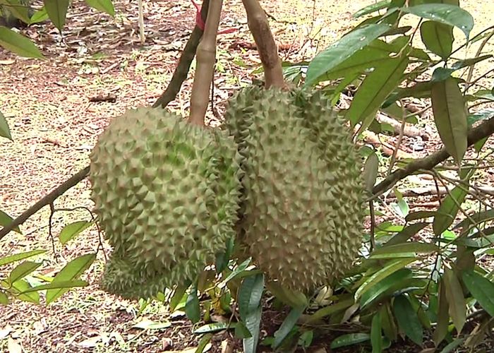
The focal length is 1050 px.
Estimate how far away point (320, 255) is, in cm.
146.2
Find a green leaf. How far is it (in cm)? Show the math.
Location: (450, 116)
Edges: (443, 80), (459, 164)
Apparent size = √((459 - 443)² + (164 - 80)²) = 86 px
True size ≈ 12.8 cm
Depth = focal length × true size / apparent size = 1050 × 12.8 / 86 = 156.3 cm
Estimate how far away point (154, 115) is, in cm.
140.3
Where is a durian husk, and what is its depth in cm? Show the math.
Location: (296, 186)
Edges: (275, 89), (317, 285)
Apparent size = √((317 - 275)² + (285 - 89)²) = 200 px
True size ≈ 28.0 cm
Depth = focal length × true size / apparent size = 1050 × 28.0 / 200 = 147.0 cm
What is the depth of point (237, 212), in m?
1.451
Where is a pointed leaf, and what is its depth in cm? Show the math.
Location: (342, 50)
Edges: (305, 78), (383, 24)
Apparent size = √((383 - 305)² + (78 - 24)²) = 95 px
True size ≈ 11.2 cm
Depth = focal length × true size / apparent size = 1050 × 11.2 / 95 = 123.8 cm
